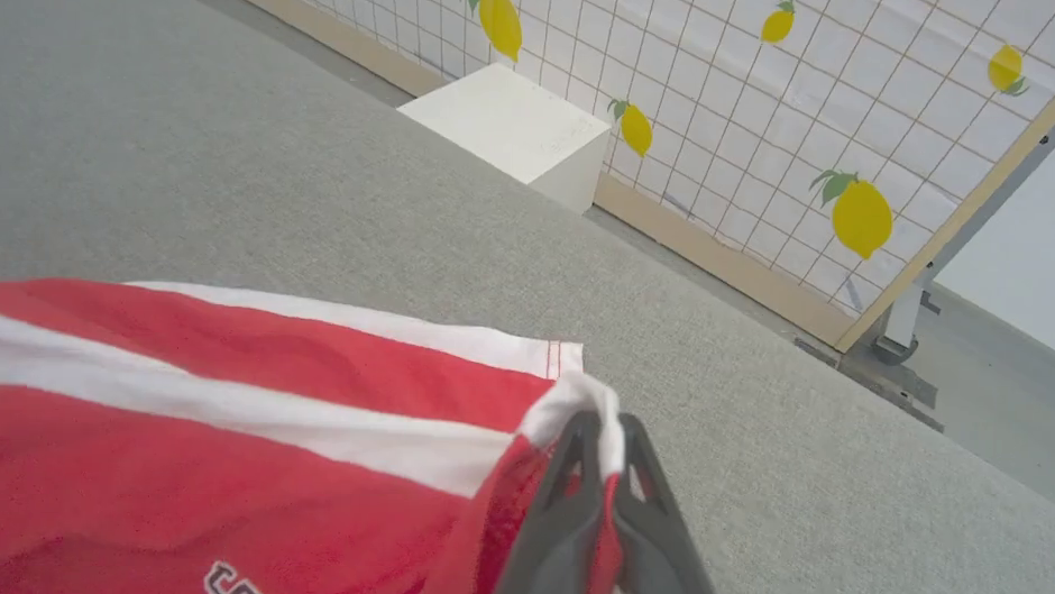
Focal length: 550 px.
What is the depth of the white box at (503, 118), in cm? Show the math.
True size ≈ 25.2 cm
Opposite edges: (444, 85), (599, 172)
Size in the image = √((599 - 444)² + (172 - 85)²) = 178 px
Depth = focal length × true size / size in the image = 550 × 25.2 / 178 = 77.9 cm
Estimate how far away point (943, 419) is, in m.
0.804
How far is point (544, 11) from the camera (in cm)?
75.6
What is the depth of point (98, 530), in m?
0.147
